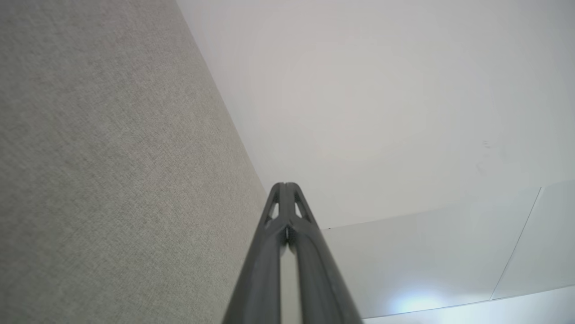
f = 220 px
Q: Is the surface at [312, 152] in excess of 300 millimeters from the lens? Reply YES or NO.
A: YES
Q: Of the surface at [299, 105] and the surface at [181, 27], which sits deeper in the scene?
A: The surface at [299, 105]
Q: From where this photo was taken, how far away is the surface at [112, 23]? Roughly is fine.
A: 198 millimeters
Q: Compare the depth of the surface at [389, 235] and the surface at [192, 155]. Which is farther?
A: The surface at [389, 235]
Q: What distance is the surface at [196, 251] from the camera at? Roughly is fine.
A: 231 millimeters
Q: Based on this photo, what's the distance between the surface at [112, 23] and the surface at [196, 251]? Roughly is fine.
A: 236 millimeters
